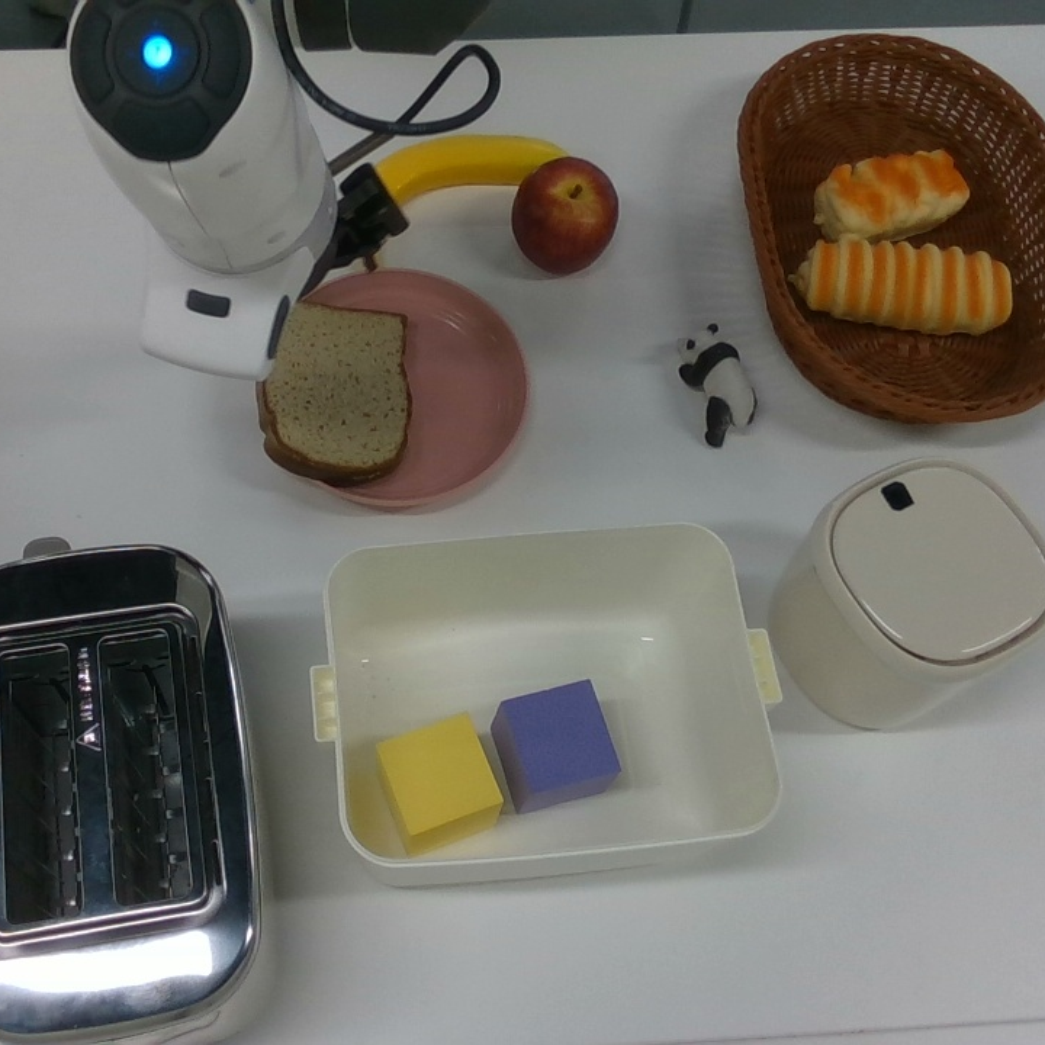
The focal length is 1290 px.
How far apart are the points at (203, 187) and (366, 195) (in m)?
0.23
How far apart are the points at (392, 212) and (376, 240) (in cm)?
3.7
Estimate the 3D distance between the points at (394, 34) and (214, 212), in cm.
11.1
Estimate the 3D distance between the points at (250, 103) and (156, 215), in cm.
8.5
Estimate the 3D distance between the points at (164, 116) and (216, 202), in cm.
4.9
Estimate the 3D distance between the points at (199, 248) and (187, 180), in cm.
9.0
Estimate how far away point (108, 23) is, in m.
0.48
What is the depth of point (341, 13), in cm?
53.8
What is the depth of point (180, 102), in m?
0.48
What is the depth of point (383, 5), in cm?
53.1
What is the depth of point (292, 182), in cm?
54.8
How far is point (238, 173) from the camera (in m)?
0.51
